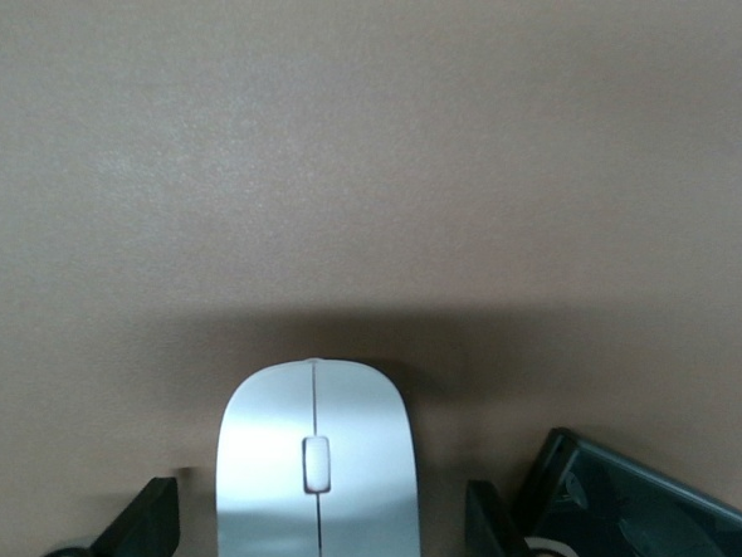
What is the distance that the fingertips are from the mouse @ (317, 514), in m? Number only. 0.03
